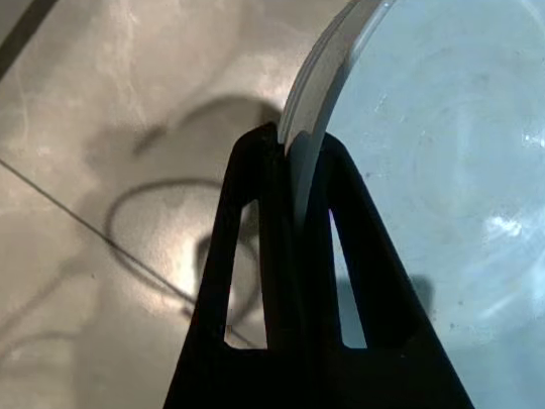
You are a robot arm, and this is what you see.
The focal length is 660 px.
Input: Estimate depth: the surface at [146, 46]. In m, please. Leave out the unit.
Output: 0.625
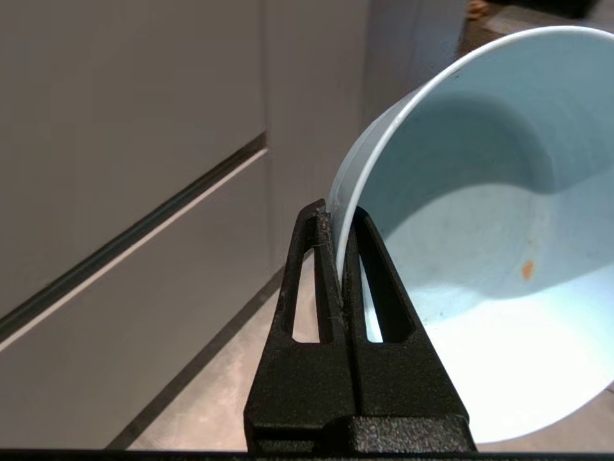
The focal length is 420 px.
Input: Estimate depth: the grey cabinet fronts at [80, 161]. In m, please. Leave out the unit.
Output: 0.365
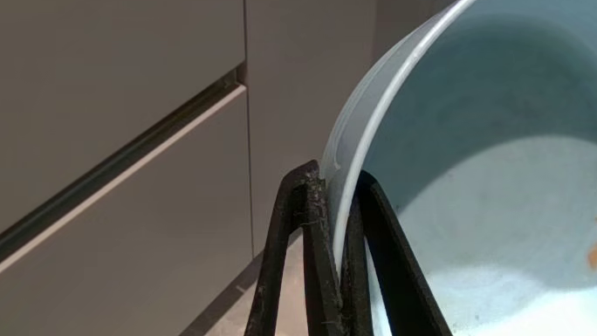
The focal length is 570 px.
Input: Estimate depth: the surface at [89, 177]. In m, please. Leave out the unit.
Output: 0.476
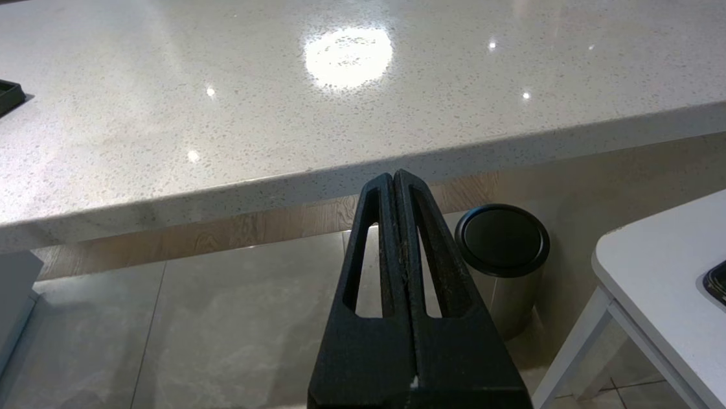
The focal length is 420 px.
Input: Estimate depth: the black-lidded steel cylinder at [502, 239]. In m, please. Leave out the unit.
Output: 0.905
